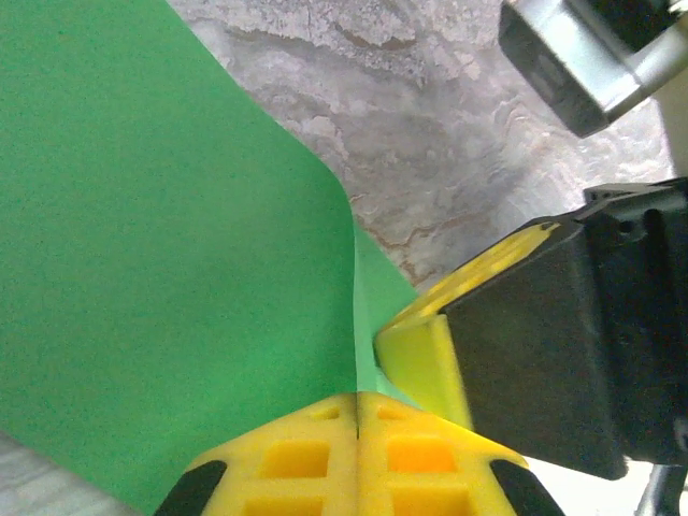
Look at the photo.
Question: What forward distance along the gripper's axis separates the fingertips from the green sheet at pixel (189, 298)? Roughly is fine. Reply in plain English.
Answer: Along the tool axis, the green sheet sits beyond the tool tip by 2 centimetres.

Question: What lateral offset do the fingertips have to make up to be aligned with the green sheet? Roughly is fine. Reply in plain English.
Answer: Measured sideways from the fingers, the position of the green sheet is 4 centimetres to the left.

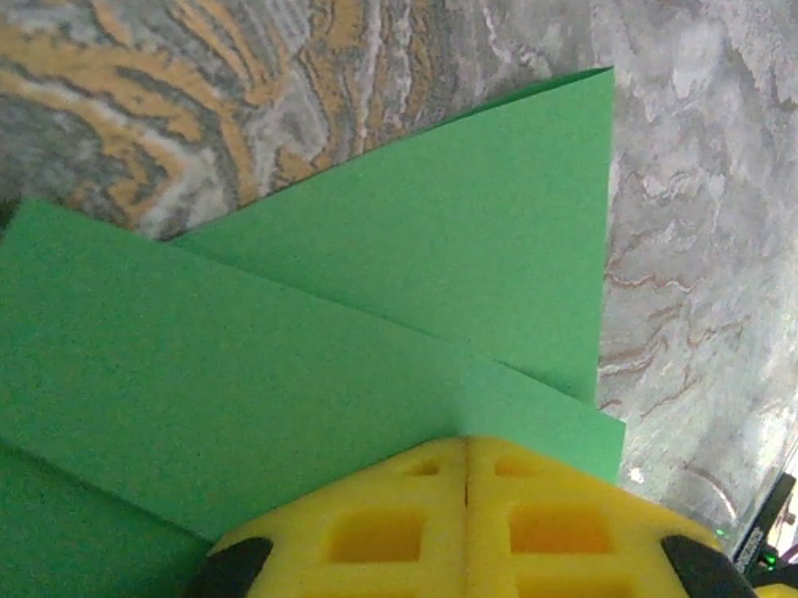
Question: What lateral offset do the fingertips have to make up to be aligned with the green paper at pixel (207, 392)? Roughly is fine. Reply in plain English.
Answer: Measured sideways from the fingers, the position of the green paper at pixel (207, 392) is 2 centimetres to the left.

